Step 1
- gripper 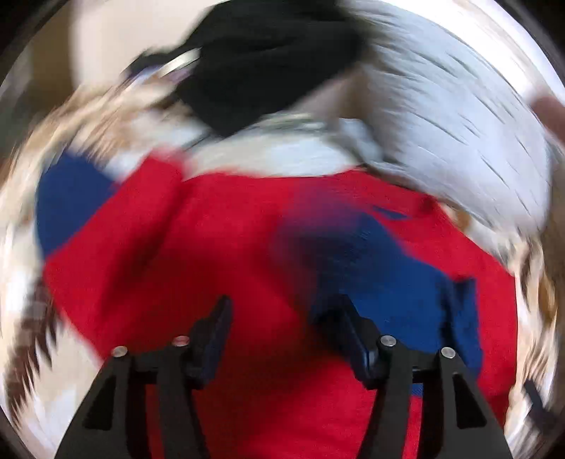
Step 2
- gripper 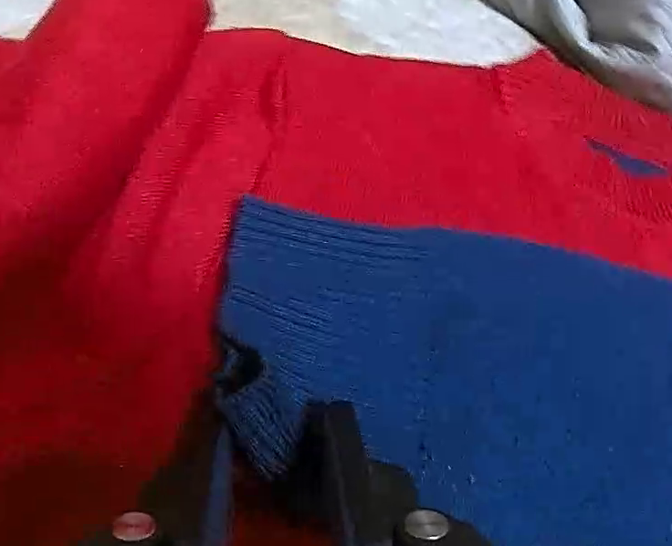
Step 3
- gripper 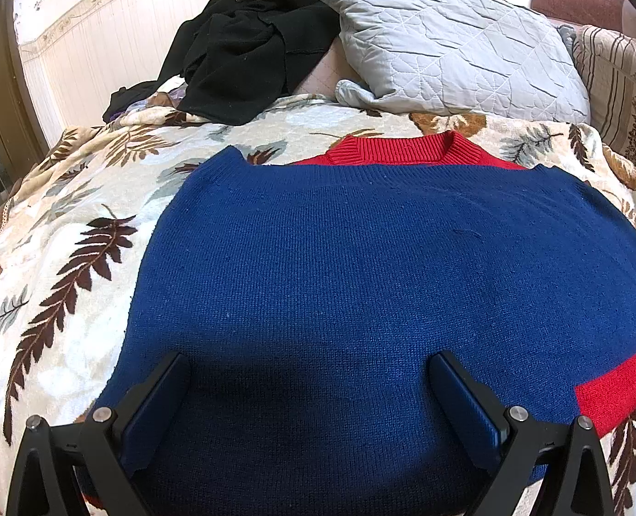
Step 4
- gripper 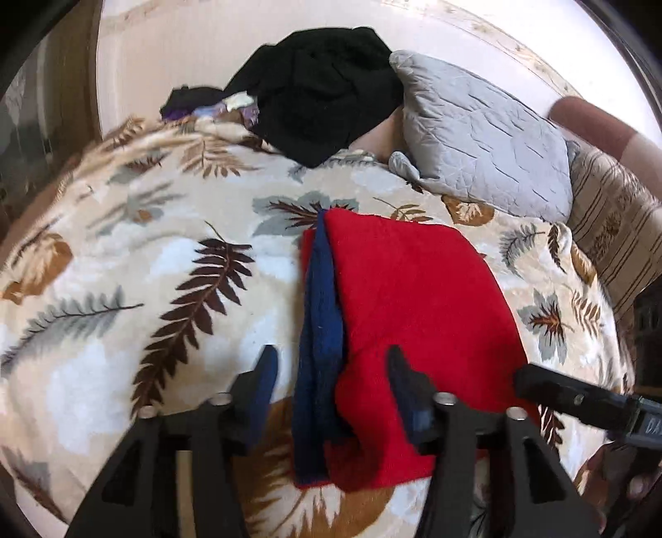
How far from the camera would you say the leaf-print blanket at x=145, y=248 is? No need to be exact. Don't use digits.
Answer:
two hundred fifteen millimetres
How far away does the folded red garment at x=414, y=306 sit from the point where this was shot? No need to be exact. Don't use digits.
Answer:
one hundred ninety millimetres
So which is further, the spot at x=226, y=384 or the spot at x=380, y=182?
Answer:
the spot at x=380, y=182
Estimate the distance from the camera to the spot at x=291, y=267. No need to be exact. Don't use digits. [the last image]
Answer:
two hundred fifty-three millimetres
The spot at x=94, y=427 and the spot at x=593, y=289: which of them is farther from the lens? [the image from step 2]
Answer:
the spot at x=593, y=289
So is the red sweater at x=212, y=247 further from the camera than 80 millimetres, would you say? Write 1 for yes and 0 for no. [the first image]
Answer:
1
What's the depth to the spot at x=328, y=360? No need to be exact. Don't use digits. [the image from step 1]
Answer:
one hundred eleven millimetres
